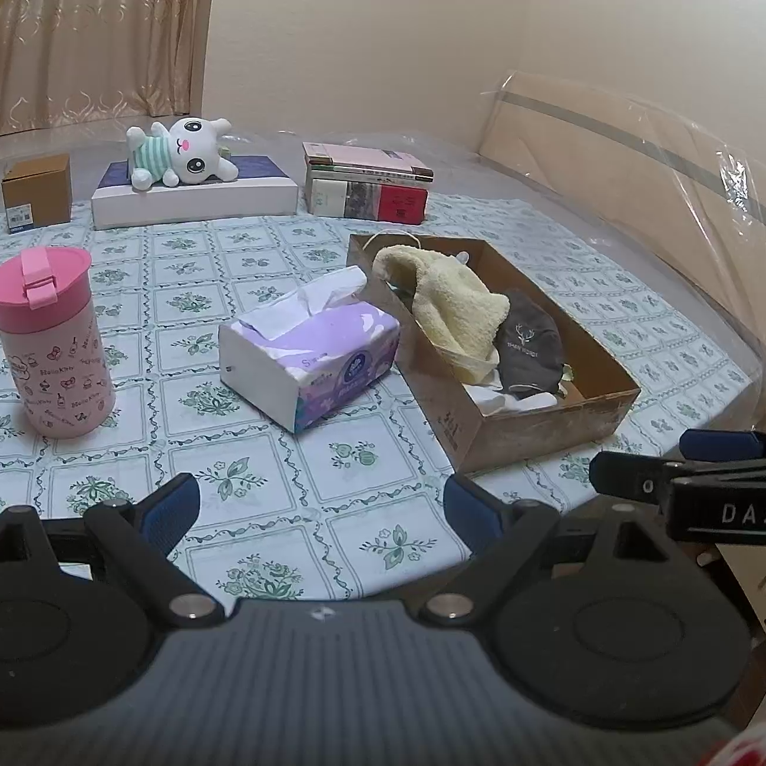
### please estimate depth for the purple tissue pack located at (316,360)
13.3 in

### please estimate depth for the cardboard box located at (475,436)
12.6 in

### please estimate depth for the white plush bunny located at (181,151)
25.1 in

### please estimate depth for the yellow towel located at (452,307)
15.7 in

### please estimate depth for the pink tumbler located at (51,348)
11.0 in

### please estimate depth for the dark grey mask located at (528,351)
15.8 in

